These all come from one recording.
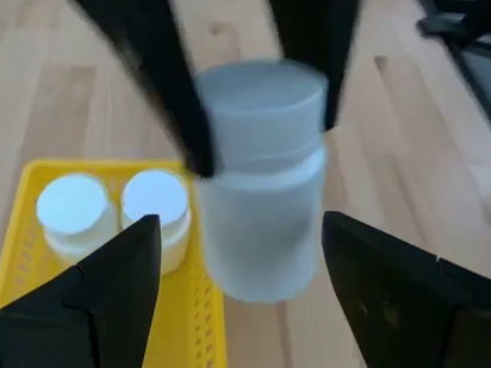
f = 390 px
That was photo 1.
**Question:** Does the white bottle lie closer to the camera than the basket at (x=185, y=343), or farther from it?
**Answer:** Closer.

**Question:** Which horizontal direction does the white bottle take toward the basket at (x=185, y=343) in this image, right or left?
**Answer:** Left.

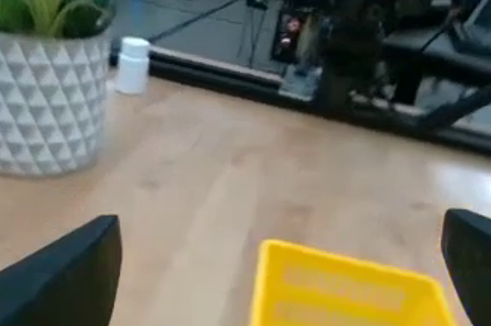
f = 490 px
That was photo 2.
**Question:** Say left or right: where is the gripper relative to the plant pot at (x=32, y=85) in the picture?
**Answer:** Right.

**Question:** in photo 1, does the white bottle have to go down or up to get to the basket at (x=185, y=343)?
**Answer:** Down.

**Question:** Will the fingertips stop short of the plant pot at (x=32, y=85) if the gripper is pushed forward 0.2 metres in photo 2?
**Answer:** Yes.

